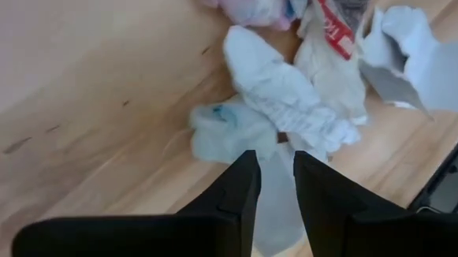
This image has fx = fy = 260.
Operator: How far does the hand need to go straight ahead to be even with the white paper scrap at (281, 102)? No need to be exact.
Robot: 1 in.
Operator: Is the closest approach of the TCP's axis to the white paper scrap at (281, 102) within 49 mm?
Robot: Yes.
